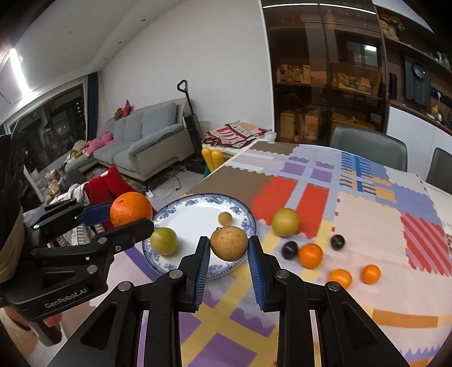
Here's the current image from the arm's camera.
1. Which of the yellow-green fruit seen at (286,221) or the small brown fruit seen at (228,241) would be the wrong answer to 'which is bigger in real life?'
[A] the small brown fruit
[B] the yellow-green fruit
A
2. Would the small brown fruit seen at (228,241) take up less room on the table than the yellow-green fruit seen at (286,221)?
[A] no
[B] yes
B
3. If the larger orange seen at (130,207)'s image x-coordinate (increasing rightward) were mistakenly reported using the yellow-green fruit seen at (286,221)'s, would the value be too small or too large?
[A] too large
[B] too small
A
